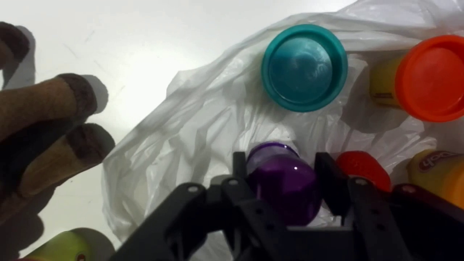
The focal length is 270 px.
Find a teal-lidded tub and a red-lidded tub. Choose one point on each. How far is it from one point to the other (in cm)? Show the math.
Teal-lidded tub: at (304, 67), depth ~ 16.1 cm
Red-lidded tub: at (433, 78), depth ~ 16.3 cm
Gap across the image ~ 7.9 cm
Depth gap = 16.3 - 16.1 = 0.2 cm
Total distance = sqrt(gap across the image**2 + depth gap**2) = sqrt(7.9**2 + 0.2**2) = 7.9 cm
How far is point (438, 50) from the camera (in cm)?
16.0
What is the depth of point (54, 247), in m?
0.205
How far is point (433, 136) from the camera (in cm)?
21.1
